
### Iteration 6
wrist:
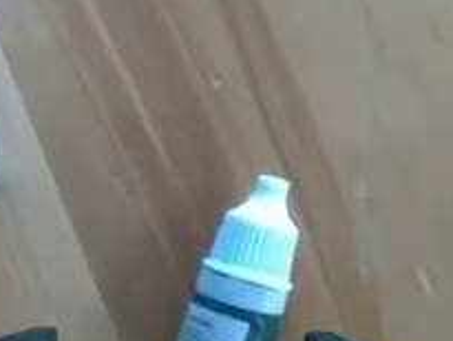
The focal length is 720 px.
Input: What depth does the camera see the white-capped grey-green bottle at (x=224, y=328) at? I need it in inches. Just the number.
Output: 5.1
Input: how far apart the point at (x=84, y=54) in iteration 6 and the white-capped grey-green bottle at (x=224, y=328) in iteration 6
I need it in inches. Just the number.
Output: 2.4
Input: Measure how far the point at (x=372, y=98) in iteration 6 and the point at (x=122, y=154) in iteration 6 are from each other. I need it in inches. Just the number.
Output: 2.0

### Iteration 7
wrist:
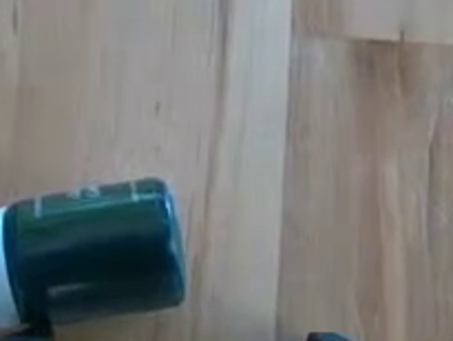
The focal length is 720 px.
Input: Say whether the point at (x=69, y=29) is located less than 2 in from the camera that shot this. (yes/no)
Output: No.
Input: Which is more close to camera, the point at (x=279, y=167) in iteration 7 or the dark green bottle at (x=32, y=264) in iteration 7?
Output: dark green bottle at (x=32, y=264) in iteration 7

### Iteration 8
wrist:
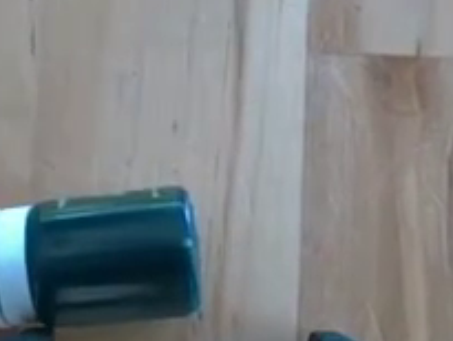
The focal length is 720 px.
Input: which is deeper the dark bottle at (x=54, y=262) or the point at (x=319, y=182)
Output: point at (x=319, y=182)
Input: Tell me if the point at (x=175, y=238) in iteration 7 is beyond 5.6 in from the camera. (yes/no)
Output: No.
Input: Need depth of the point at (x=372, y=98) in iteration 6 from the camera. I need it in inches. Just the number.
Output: 6.0
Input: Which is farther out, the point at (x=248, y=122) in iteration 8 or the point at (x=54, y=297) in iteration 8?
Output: point at (x=248, y=122) in iteration 8
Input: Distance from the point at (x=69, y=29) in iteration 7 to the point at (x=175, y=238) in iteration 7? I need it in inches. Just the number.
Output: 1.7
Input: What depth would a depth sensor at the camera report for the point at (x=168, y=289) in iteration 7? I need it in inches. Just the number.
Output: 4.0
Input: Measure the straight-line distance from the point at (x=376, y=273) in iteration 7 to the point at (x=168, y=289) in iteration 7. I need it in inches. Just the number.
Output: 1.4
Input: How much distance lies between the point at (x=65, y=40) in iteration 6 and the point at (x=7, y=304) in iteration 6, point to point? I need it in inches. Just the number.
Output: 2.2
